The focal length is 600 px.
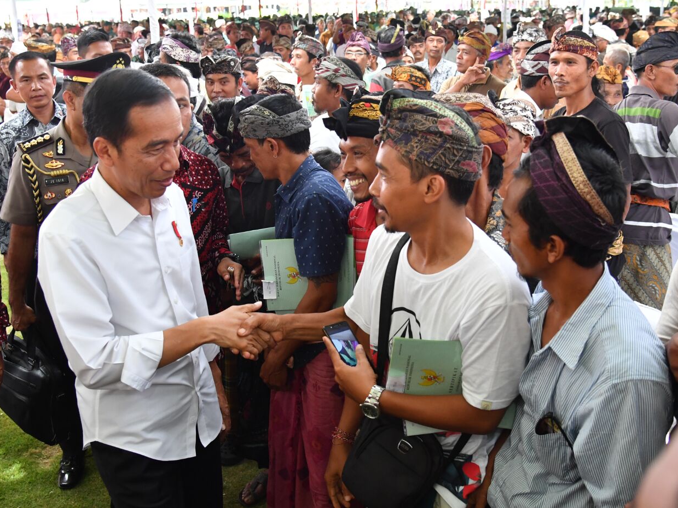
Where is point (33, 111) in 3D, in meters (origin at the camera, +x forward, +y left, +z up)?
(4.57, 2.35, 1.10)

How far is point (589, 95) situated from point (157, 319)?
10.8 ft

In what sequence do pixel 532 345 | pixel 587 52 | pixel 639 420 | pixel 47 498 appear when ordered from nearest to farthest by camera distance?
pixel 639 420 < pixel 532 345 < pixel 47 498 < pixel 587 52

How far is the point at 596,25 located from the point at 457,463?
45.8ft

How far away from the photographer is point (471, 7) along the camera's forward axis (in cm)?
2965

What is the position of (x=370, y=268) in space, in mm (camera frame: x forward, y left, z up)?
(2012, -107, -50)

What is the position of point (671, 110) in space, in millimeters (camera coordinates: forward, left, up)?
(4097, -2286, 985)

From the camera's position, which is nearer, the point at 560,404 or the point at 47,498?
the point at 560,404

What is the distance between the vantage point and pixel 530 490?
157cm

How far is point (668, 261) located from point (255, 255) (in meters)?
2.82

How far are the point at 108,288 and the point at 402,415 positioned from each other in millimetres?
997

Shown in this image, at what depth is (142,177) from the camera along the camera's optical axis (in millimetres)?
1935

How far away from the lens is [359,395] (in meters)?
1.87

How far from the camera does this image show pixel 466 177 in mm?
1710

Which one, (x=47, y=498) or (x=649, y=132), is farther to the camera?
(x=649, y=132)

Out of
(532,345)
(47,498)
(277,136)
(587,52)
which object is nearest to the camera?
(532,345)

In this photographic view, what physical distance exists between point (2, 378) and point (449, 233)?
207 cm

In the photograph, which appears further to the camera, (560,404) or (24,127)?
(24,127)

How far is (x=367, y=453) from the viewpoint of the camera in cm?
188

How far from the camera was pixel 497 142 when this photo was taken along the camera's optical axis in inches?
92.5

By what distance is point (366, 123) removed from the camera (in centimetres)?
244

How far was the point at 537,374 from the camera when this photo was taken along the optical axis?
1.58 metres

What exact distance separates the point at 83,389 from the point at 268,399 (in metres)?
1.47
